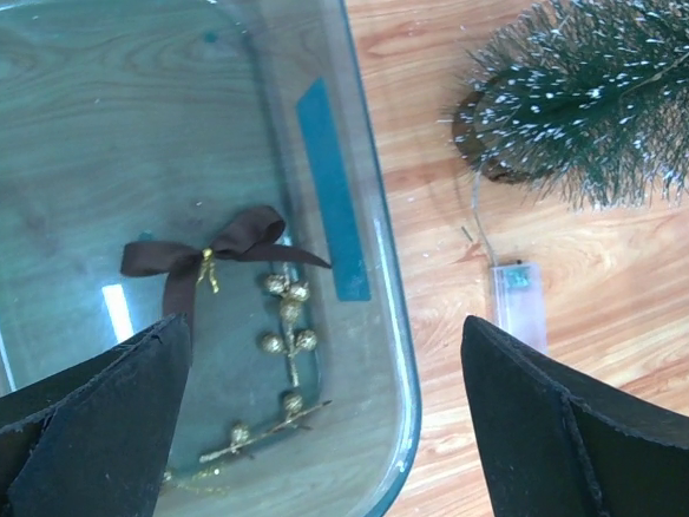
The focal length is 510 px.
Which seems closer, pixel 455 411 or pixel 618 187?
pixel 618 187

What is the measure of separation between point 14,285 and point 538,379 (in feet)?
0.982

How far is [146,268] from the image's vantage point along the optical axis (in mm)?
293

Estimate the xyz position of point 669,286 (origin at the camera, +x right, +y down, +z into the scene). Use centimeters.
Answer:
(26.6, 2.3, 42.2)

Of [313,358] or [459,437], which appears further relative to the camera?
[459,437]

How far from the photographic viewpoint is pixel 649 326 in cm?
41.5

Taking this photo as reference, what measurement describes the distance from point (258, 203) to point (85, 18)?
0.499 feet

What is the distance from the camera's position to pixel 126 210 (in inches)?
12.11

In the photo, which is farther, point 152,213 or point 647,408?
point 152,213

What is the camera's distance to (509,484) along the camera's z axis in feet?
0.364

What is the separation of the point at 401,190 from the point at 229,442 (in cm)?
20.3

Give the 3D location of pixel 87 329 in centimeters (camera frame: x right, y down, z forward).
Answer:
(-15.4, 4.3, 30.0)

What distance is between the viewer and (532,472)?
0.099m

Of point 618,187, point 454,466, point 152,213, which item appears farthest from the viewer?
point 454,466

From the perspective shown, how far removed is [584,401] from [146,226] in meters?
0.281

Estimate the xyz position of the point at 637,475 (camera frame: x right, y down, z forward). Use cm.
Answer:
(3.8, 2.8, 6.7)

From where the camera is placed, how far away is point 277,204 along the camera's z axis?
1.094ft

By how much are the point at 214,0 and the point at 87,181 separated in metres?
0.140

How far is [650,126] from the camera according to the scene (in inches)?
9.36

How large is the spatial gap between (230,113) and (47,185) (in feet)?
0.388

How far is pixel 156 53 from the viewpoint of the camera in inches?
12.38

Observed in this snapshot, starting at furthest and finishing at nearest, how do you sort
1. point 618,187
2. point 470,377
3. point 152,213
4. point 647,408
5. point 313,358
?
point 313,358 > point 152,213 > point 618,187 > point 470,377 > point 647,408

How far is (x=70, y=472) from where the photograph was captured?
0.078m
